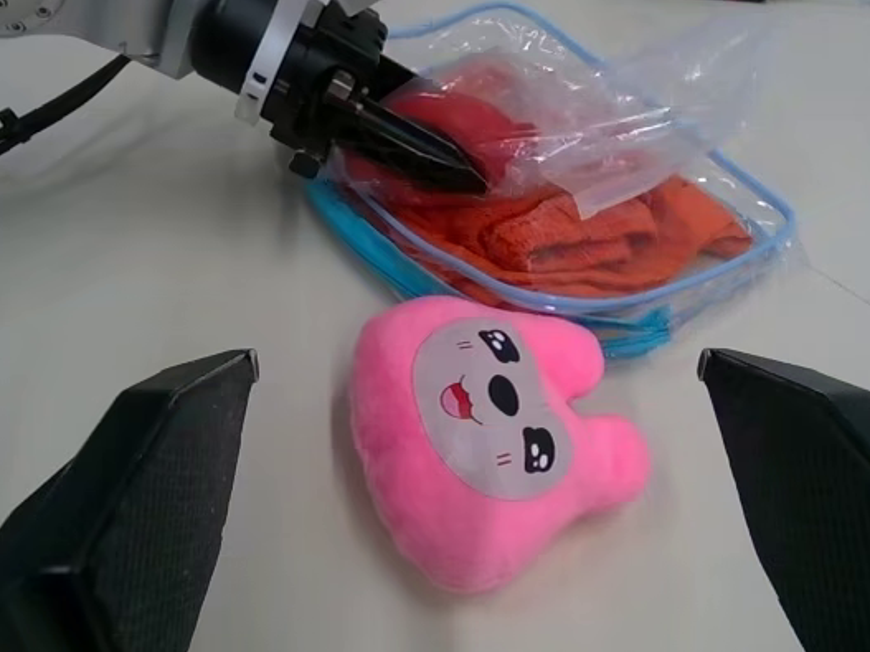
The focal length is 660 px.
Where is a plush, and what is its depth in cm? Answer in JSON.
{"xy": [482, 461], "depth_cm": 19.6}
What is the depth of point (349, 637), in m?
0.204
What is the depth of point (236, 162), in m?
0.372
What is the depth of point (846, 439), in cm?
6.8
